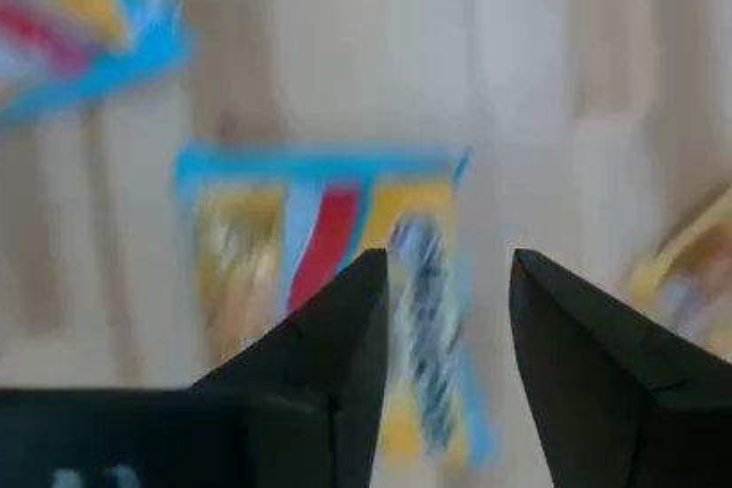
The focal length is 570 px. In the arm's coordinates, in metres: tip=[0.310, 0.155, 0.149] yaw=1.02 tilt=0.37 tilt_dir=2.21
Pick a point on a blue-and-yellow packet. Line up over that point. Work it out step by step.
Blue-and-yellow packet: at (327, 231)
Spot straight below the gripper: (383, 212)
Error right in the image: about -0.024 m
Error up in the image: about -0.008 m
Image right, in the arm's axes = (cos(yaw), sin(yaw)) = (cos(1.02), sin(1.02)) = (0.523, 0.852)
Image up, in the arm's axes = (-sin(yaw), cos(yaw)) = (-0.852, 0.523)
Move = error right * image right + error up * image up = -0.024 * (0.523, 0.852) + (-0.008) * (-0.852, 0.523) = (-0.006, -0.025) m
Target = tip + move = (0.310, 0.155) + (-0.006, -0.025) = (0.304, 0.130) m
Length of the move = sqrt((-0.006)^2 + (-0.025)^2) = 0.026 m
Lined up before moving (within 0.02 m)? 0.026 >= 0.02, so no
